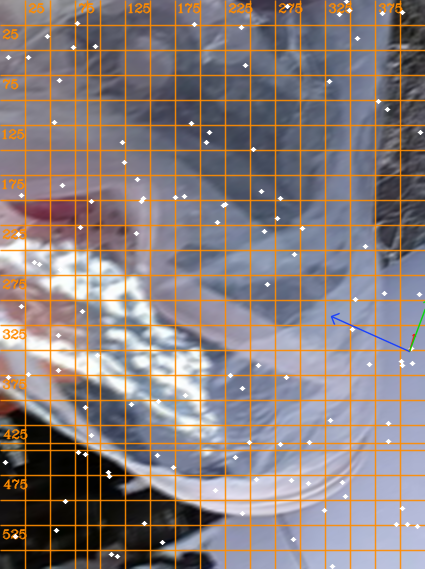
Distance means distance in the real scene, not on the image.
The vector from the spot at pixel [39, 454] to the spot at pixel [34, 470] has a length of 1.1 centimetres.
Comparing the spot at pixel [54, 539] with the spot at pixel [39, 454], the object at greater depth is the spot at pixel [39, 454].
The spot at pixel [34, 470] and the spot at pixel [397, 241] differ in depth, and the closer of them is the spot at pixel [34, 470].
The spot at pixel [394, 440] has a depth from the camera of 75.5 centimetres.
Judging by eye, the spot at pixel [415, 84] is 48.6 centimetres from the camera.
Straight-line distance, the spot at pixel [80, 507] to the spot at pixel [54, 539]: 2.1 centimetres.
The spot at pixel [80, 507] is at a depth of 26.7 centimetres.
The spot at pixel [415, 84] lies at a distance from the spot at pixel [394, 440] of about 46.4 centimetres.
